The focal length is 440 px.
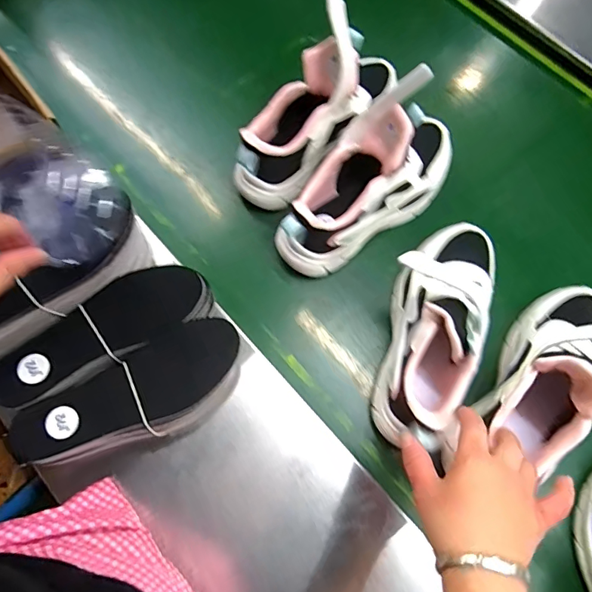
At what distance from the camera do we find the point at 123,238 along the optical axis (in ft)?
1.357

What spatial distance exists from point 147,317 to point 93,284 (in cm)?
5.9

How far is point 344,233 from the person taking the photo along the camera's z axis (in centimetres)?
46.3

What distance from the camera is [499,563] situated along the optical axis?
26.2cm

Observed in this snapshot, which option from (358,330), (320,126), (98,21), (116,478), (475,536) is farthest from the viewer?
(98,21)

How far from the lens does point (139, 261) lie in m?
0.463

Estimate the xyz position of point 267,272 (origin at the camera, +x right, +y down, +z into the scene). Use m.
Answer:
(-0.035, -0.029, 0.535)

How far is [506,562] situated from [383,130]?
0.375m

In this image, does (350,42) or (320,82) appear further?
(320,82)

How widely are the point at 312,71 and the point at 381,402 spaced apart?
1.181ft

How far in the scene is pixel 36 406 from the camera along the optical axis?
400 mm

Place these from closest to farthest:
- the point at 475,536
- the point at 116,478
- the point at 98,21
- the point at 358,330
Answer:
the point at 475,536 → the point at 116,478 → the point at 358,330 → the point at 98,21

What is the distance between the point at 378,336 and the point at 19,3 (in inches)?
28.30

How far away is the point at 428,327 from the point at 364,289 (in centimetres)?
13.7

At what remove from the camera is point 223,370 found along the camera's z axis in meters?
0.405

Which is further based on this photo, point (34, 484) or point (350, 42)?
point (34, 484)

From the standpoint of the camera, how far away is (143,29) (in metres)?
0.752

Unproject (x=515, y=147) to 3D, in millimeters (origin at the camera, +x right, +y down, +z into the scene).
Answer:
(279, -188, 560)

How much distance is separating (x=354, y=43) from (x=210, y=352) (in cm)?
34.1

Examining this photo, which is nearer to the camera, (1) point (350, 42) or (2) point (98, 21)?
(1) point (350, 42)

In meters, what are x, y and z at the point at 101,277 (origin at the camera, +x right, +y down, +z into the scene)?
(-0.185, -0.018, 0.421)

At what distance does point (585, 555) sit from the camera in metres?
0.415

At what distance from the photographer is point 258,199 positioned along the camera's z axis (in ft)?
1.725
